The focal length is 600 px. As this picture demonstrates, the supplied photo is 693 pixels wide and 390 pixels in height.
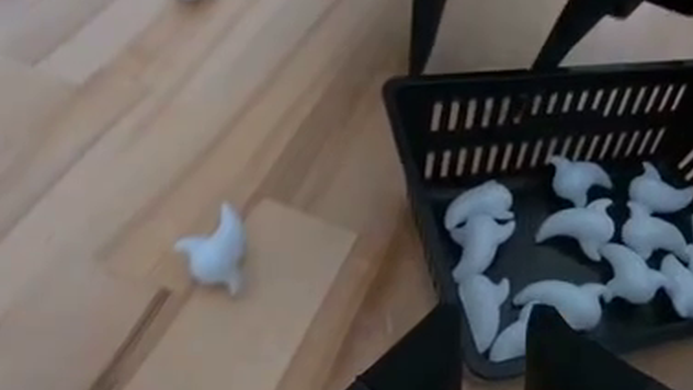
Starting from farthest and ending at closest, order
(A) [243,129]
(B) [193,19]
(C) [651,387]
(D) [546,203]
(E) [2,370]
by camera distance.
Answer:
(B) [193,19], (A) [243,129], (D) [546,203], (E) [2,370], (C) [651,387]

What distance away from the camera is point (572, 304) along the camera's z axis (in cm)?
21.2

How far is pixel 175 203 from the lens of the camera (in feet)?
0.807

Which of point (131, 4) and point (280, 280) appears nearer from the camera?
point (280, 280)

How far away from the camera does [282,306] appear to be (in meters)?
0.220

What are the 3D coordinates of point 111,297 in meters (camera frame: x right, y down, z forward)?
(-0.081, 0.036, 0.220)

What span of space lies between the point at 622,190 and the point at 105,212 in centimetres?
21.3

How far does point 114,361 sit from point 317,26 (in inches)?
7.37

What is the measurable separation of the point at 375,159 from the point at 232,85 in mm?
76

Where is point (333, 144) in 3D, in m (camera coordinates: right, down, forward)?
(-0.005, -0.022, 0.268)

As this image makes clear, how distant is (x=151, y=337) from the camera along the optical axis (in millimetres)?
211

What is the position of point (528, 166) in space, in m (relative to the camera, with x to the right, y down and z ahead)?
(0.079, -0.013, 0.252)

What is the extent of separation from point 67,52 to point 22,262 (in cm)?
11.0

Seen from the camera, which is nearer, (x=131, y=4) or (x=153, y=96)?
(x=153, y=96)

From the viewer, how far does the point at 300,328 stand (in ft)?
0.705

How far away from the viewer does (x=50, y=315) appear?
0.215 meters

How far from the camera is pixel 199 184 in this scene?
0.251 meters

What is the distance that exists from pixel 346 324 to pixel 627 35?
240 millimetres

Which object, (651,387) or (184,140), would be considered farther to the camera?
(184,140)

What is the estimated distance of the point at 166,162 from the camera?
0.258m

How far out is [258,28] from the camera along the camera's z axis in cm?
31.1

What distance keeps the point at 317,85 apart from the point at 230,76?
1.54 inches

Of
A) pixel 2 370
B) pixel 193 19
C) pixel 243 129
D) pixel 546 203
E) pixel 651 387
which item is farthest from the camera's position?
pixel 193 19
